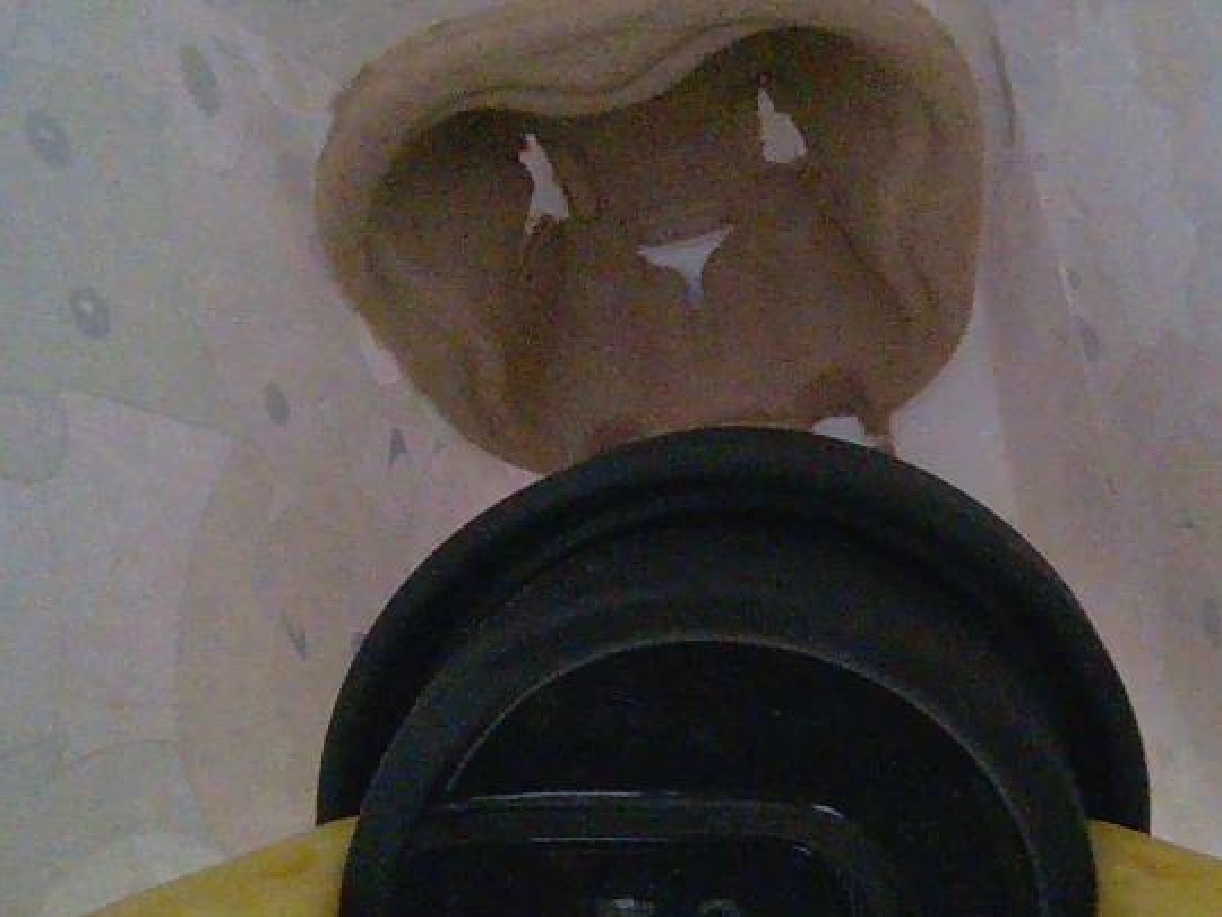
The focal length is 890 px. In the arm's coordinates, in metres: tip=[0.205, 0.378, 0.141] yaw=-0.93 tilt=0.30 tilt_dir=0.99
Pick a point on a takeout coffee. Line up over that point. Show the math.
Takeout coffee: at (734, 773)
Where the gripper would land: (734, 868)
Offset right in the picture ≈ 0.001 m
Offset up in the picture ≈ 0.017 m
Picture right, in the arm's axes = (cos(yaw), sin(yaw)) = (cos(-0.93), sin(-0.93)) = (0.598, -0.802)
Picture up, in the arm's axes = (-sin(yaw), cos(yaw)) = (0.802, 0.598)
Move = offset right × picture right + offset up × picture up = 0.001 × (0.598, -0.802) + 0.017 × (0.802, 0.598) = (0.014, 0.009) m
Target = tip + move = (0.205, 0.378) + (0.014, 0.009) = (0.219, 0.387) m
Distance to move = √(0.014² + 0.009²) = 0.017 m
Lined up before the move (within 0.02 m)? 0.017 < 0.02, so yes
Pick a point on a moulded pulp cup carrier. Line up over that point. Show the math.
Moulded pulp cup carrier: at (657, 252)
Where the gripper would land: (734, 868)
Offset right in the picture ≈ -0.026 m
Offset up in the picture ≈ 0.077 m
Picture right, in the arm's axes = (cos(yaw), sin(yaw)) = (cos(-0.93), sin(-0.93)) = (0.598, -0.802)
Picture up, in the arm's axes = (-sin(yaw), cos(yaw)) = (0.802, 0.598)
Move = offset right × picture right + offset up × picture up = -0.026 × (0.598, -0.802) + 0.077 × (0.802, 0.598) = (0.046, 0.067) m
Target = tip + move = (0.205, 0.378) + (0.046, 0.067) = (0.251, 0.445) m
Distance to move = √(0.046² + 0.067²) = 0.081 m
Lined up before the move (within 0.02 m)? 0.081 ≥ 0.02, so no
